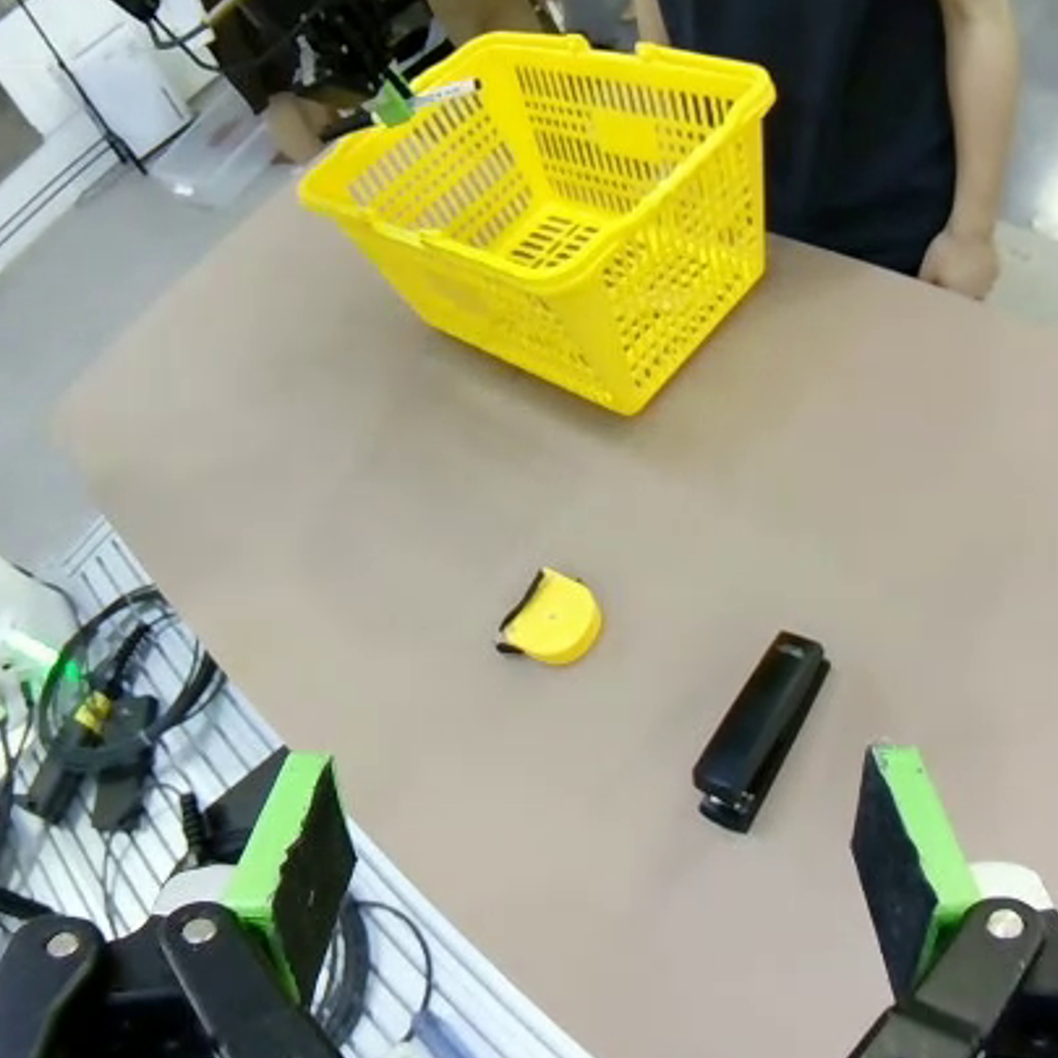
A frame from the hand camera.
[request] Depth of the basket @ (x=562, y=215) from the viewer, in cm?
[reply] 92.5 cm.
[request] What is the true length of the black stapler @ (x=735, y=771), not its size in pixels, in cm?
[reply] 12.0 cm.
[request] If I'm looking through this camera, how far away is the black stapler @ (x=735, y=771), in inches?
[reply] 19.7 in.
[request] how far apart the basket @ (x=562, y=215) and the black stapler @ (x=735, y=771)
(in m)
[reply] 0.608 m.
